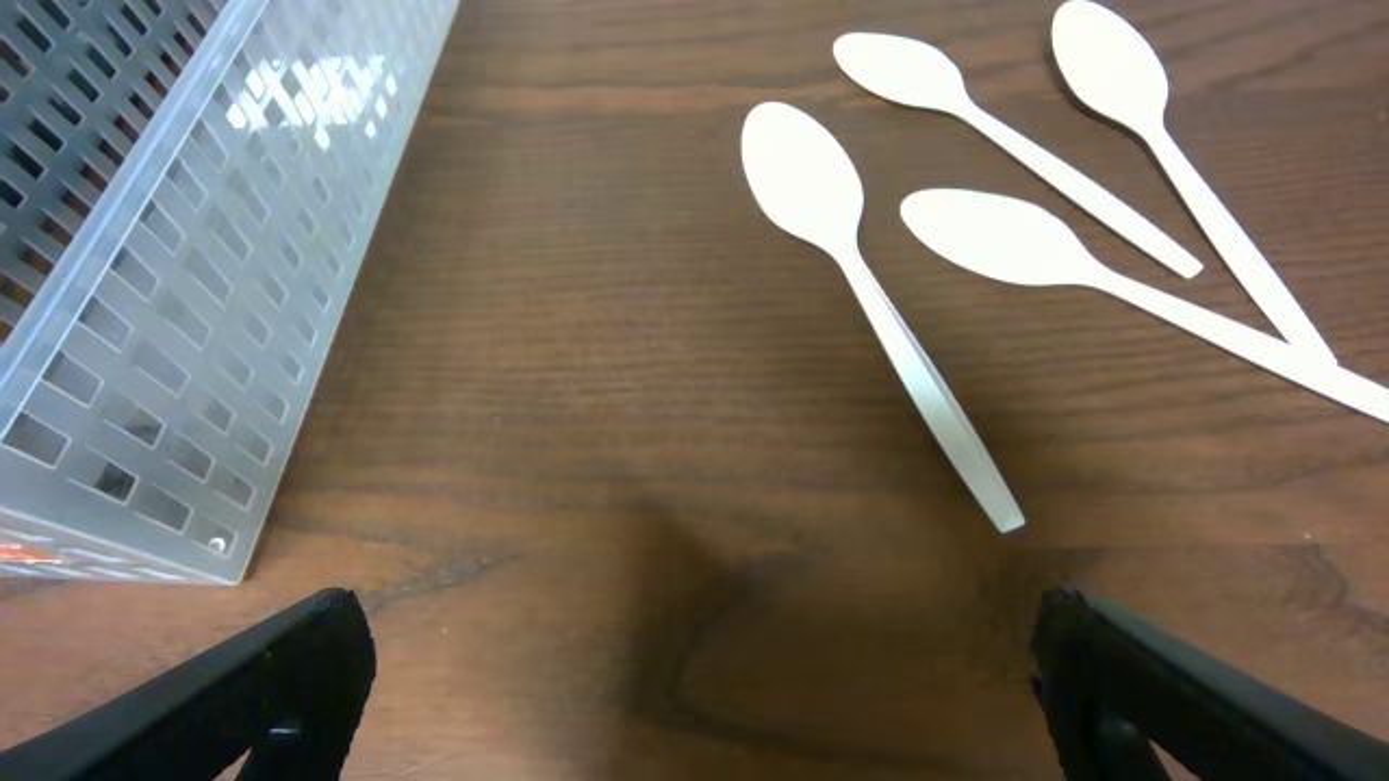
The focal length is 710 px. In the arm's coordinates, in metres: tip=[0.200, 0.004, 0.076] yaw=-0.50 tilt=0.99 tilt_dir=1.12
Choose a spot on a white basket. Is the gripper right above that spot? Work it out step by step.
White basket: at (209, 116)
Going straight down, the gripper lands at: (713, 725)
Error right in the picture ≈ -0.124 m
Error up in the picture ≈ 0.129 m
Picture right, in the arm's axes = (cos(yaw), sin(yaw)) = (cos(-0.50), sin(-0.50)) = (0.878, -0.479)
Picture up, in the arm's axes = (-sin(yaw), cos(yaw)) = (0.479, 0.878)
Move = error right * picture right + error up * picture up = -0.124 * (0.878, -0.479) + 0.129 * (0.479, 0.878) = (-0.047, 0.173) m
Goal = tip + move = (0.200, 0.004) + (-0.047, 0.173) = (0.153, 0.177) m
Distance to move = sqrt((-0.047)^2 + 0.173^2) = 0.179 m
Lined up (within 0.02 m)? 0.179 >= 0.02, so no
